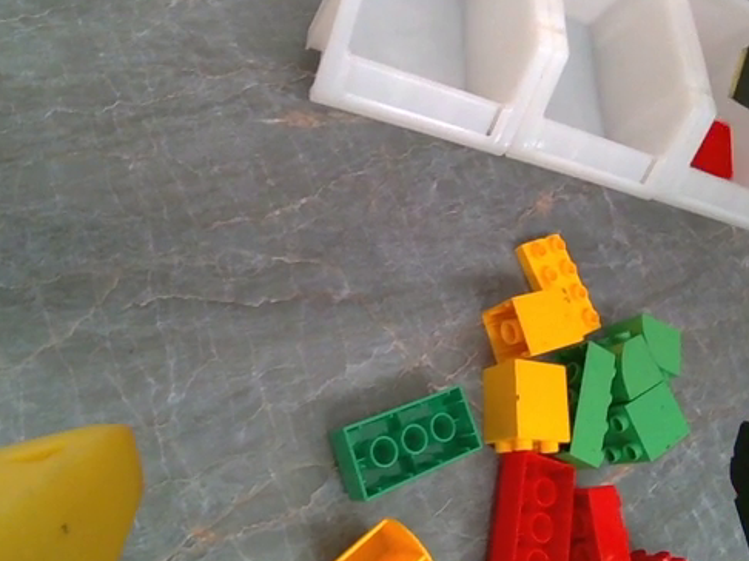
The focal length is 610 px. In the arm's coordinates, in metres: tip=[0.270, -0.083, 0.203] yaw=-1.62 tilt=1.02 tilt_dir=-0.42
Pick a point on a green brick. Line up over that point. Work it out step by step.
Green brick: pixel (406, 441)
Spot straight below the gripper: (200, 501)
Gap right in the image ≈ 0.087 m
Gap up in the image ≈ 0.027 m
Image right, in the arm's axes = (cos(yaw), sin(yaw)) = (cos(-1.62), sin(-1.62)) = (-0.049, -0.999)
Image up, in the arm's axes = (-sin(yaw), cos(yaw)) = (0.999, -0.049)
Move = gap right × image right + gap up × image up = 0.087 × (-0.049, -0.999) + 0.027 × (0.999, -0.049) = (0.023, -0.088) m
Target = tip + move = (0.270, -0.083) + (0.023, -0.088) = (0.293, -0.171) m
Length of the move = √(0.023² + (-0.088)²) = 0.091 m
Lined up already (within 0.02 m)? 0.091 ≥ 0.02, so no
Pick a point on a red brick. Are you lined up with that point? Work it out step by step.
Red brick: pixel (534, 523)
Spot straight below the gripper: (200, 501)
Gap right in the image ≈ 0.154 m
Gap up in the image ≈ -0.007 m
Image right, in the arm's axes = (cos(yaw), sin(yaw)) = (cos(-1.62), sin(-1.62)) = (-0.049, -0.999)
Image up, in the arm's axes = (-sin(yaw), cos(yaw)) = (0.999, -0.049)
Move = gap right × image right + gap up × image up = 0.154 × (-0.049, -0.999) + (-0.007) × (0.999, -0.049) = (-0.015, -0.154) m
Target = tip + move = (0.270, -0.083) + (-0.015, -0.154) = (0.255, -0.237) m
Length of the move = √((-0.015)² + (-0.154)²) = 0.155 m
Lined up (within 0.02 m)? 0.155 ≥ 0.02, so no
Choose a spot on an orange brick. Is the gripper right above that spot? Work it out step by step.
Orange brick: pixel (526, 403)
Spot straight below the gripper: (200, 501)
Gap right in the image ≈ 0.141 m
Gap up in the image ≈ 0.046 m
Image right, in the arm's axes = (cos(yaw), sin(yaw)) = (cos(-1.62), sin(-1.62)) = (-0.049, -0.999)
Image up, in the arm's axes = (-sin(yaw), cos(yaw)) = (0.999, -0.049)
Move = gap right × image right + gap up × image up = 0.141 × (-0.049, -0.999) + 0.046 × (0.999, -0.049) = (0.039, -0.143) m
Target = tip + move = (0.270, -0.083) + (0.039, -0.143) = (0.309, -0.226) m
Length of the move = √(0.039² + (-0.143)²) = 0.148 m
Lined up (within 0.02 m)? 0.148 ≥ 0.02, so no
